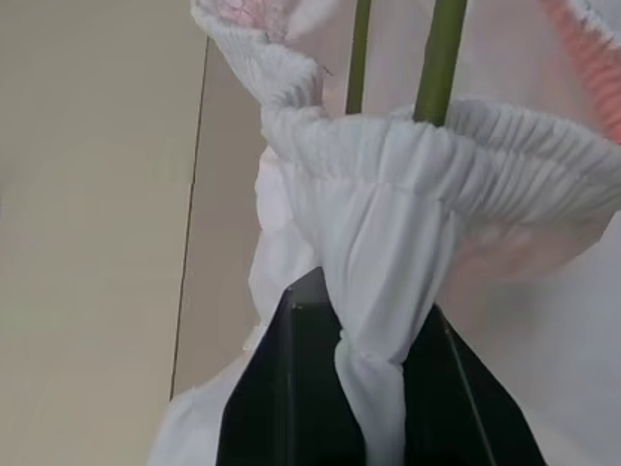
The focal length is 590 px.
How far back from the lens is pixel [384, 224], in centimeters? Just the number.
6.3
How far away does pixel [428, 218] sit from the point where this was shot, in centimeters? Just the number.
6.4
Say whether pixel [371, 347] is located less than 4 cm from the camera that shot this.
no
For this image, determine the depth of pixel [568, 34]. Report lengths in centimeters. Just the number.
9.7
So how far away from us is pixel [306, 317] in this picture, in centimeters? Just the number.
6.7
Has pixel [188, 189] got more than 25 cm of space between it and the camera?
yes
